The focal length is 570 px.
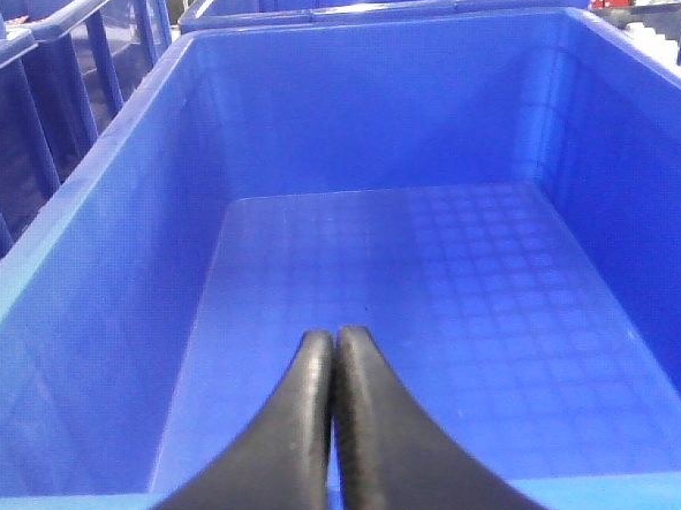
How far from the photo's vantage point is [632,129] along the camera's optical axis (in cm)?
37.4

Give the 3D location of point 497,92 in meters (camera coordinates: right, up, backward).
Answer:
(0.136, 0.141, -0.489)

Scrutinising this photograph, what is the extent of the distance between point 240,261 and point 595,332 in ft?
0.882

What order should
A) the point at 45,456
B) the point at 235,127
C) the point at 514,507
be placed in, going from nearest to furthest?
the point at 514,507, the point at 45,456, the point at 235,127

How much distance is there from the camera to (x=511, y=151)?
524 millimetres

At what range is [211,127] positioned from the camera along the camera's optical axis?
47.8 centimetres

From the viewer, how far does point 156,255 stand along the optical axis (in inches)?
13.24

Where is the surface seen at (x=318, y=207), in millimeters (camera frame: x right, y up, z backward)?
(-20, 45, -533)

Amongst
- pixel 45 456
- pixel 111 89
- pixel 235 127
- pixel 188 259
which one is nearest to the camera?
pixel 45 456

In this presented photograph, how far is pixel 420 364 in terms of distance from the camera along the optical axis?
0.371 meters

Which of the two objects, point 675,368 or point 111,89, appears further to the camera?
point 111,89

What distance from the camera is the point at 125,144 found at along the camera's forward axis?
30.0 cm

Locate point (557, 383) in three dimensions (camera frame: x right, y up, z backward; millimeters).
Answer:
(131, -78, -353)

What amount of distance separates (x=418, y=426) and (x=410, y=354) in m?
0.302

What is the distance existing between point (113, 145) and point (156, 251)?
2.79 inches

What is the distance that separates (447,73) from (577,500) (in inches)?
15.65

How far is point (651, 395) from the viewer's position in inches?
13.23

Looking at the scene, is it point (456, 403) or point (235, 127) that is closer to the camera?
point (456, 403)

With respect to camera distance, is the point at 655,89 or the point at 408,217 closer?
the point at 655,89

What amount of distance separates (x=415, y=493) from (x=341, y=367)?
0.037 m

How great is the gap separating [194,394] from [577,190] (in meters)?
0.327

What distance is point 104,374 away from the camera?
10.34 inches

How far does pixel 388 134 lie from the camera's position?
1.682ft
